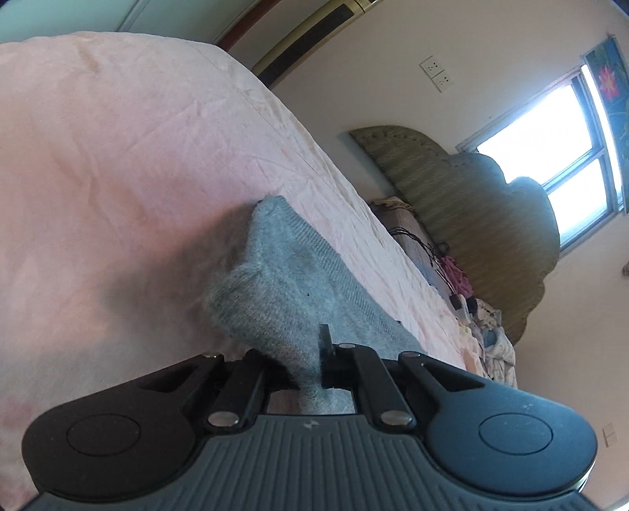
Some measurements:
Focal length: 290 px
dist pixel (254, 417) to pixel (458, 63)? I need it in feet. Number only.

4.9

Could you tell me how far apart pixel (552, 229) and pixel (533, 361) really are? I need it in feet. Number only.

3.9

Along the viewing direction, how far away is pixel (398, 153)? I need it in feet. Number only.

4.2

From the camera, how far is pixel (552, 229)? I need it in feet. Number only.

4.4

